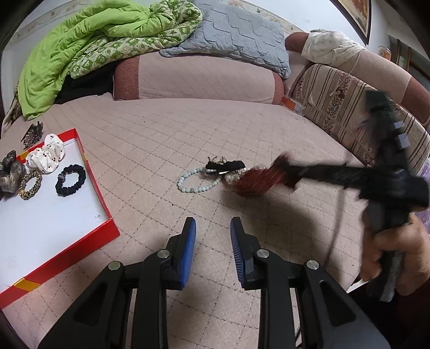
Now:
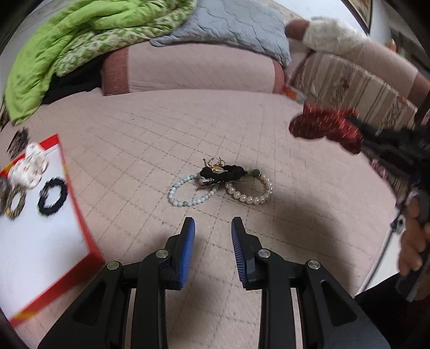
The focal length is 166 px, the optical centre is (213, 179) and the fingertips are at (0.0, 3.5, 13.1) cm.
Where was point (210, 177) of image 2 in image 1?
[214, 168]
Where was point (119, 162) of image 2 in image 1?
[132, 155]
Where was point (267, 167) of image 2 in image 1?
[264, 166]
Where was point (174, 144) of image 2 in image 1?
[182, 143]
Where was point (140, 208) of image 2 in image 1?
[152, 192]
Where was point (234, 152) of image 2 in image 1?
[235, 153]
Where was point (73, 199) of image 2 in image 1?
[92, 181]
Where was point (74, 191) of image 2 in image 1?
[94, 175]
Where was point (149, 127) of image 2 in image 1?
[158, 129]
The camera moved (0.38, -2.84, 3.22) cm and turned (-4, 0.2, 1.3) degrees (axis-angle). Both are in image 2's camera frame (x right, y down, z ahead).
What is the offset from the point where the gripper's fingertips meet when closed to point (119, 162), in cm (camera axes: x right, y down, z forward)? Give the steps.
In image 1: (132, 155)
Lens distortion: noticeable, but triangulation still works here
With the camera's turn undone = (132, 155) rotated by (4, -0.2, -1.3) degrees = (130, 145)
Shift in y = 145 − 162 = -17 px
Pixels from centre = 145 − 179 = -34 px
Depth = (focal length × move down − pixels from centre × move ahead) ÷ shift = (166 × (-2.84) − (-34) × 3.22) ÷ (-17) = (-471.44 − (-109.48)) ÷ (-17) = -361.96 ÷ (-17) = 21.3 cm
Right of the camera ≈ -13.8 cm
Down from the camera ≈ -2.6 cm
From the fingertips = (right, down, depth) − fingertips = (-13.8, -2.6, 21.3) − (0.0, 3.5, 13.1) = (-13.8, -6.1, 8.2) cm
Between the fingers? no
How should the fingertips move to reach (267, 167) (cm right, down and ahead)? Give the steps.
In image 1: (264, 166)
Lens distortion: small
With the camera's turn undone = (264, 166) rotated by (4, -0.2, -1.3) degrees = (263, 153)
Shift in y = 153 − 167 = -14 px
Pixels from centre = 153 − 179 = -26 px
Depth = (focal length × move down − pixels from centre × move ahead) ÷ shift = (166 × (-2.84) − (-26) × 3.22) ÷ (-14) = (-471.44 − (-83.72)) ÷ (-14) = -387.72 ÷ (-14) = 27.7 cm
Right of the camera ≈ 9.3 cm
Down from the camera ≈ -2.1 cm
From the fingertips = (right, down, depth) − fingertips = (9.3, -2.1, 27.7) − (0.0, 3.5, 13.1) = (9.3, -5.6, 14.6) cm
Between the fingers? no
